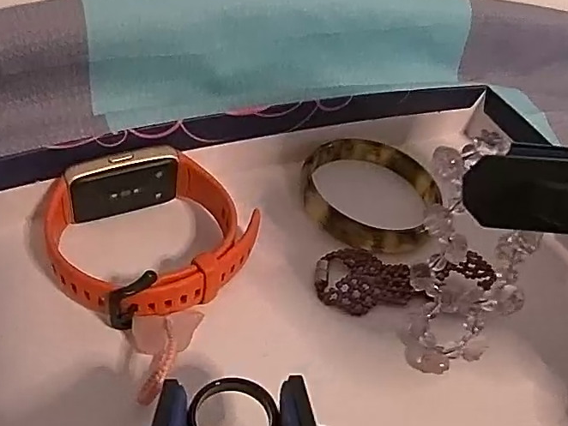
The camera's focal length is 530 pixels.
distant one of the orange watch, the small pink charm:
The orange watch
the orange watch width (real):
6.7 centimeters
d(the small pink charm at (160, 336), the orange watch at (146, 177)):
6.0 centimeters
